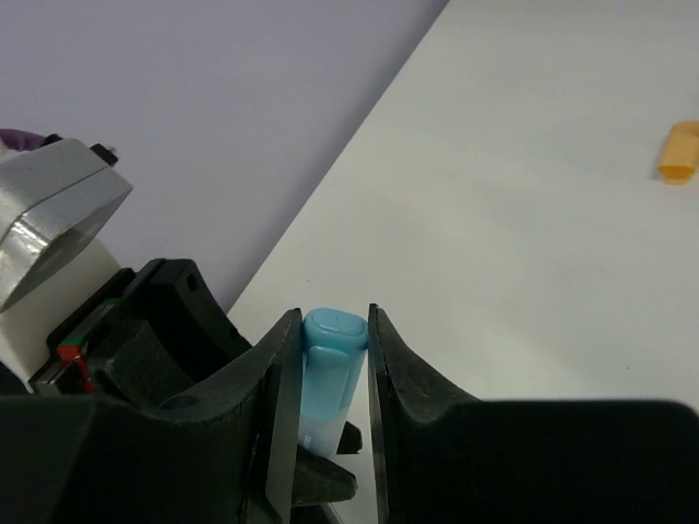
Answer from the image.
Say the depth of point (282, 345).
A) 23.8 cm B) 11.0 cm C) 16.1 cm
B)
Find the depth of point (350, 478).
A) 19.5 cm B) 31.6 cm
A)
Which is farther away in this picture, point (6, 370) or point (594, 209)?
A) point (594, 209) B) point (6, 370)
A)
